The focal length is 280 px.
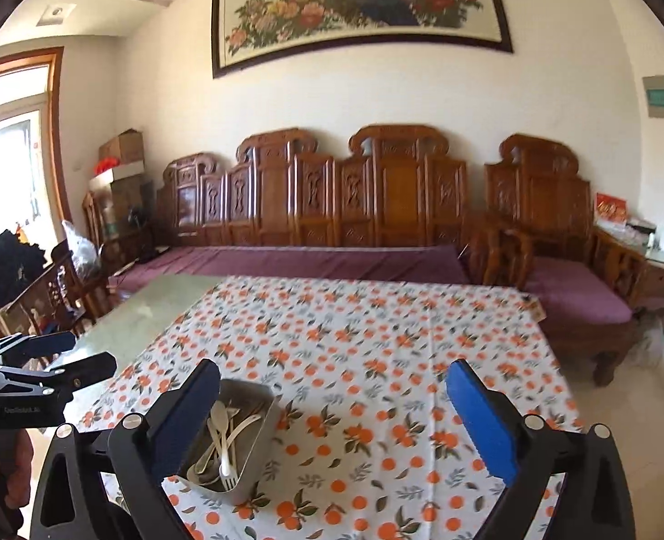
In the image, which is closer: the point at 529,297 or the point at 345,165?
the point at 529,297

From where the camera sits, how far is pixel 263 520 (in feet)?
0.84

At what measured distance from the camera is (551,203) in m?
1.14

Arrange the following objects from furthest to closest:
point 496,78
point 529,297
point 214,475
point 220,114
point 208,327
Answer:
point 220,114, point 496,78, point 529,297, point 208,327, point 214,475

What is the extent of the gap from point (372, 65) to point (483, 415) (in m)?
1.66

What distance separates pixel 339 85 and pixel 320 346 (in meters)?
1.40

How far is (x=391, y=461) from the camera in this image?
0.34 metres

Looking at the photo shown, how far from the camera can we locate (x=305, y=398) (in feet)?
1.55

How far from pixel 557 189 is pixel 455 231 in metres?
0.68

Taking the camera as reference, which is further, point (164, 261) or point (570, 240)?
point (164, 261)

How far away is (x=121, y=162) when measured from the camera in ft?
5.26

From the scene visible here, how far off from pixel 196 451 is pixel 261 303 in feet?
1.62

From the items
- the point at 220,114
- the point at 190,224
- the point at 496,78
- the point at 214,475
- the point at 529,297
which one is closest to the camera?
the point at 214,475

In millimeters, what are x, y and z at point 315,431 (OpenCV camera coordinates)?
(-27, 262, 402)

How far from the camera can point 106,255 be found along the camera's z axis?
4.722ft

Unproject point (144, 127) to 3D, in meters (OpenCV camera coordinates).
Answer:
(-1.541, -1.203, 1.710)

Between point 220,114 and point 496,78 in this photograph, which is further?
point 220,114

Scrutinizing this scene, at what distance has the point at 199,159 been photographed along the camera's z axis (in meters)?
1.67

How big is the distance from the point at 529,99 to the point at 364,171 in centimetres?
107.7

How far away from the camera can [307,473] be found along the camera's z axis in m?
0.33

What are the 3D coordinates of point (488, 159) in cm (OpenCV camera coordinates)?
(84.0, -60.9, 125.9)

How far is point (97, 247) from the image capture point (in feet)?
4.77

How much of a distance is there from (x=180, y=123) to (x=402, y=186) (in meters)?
1.63
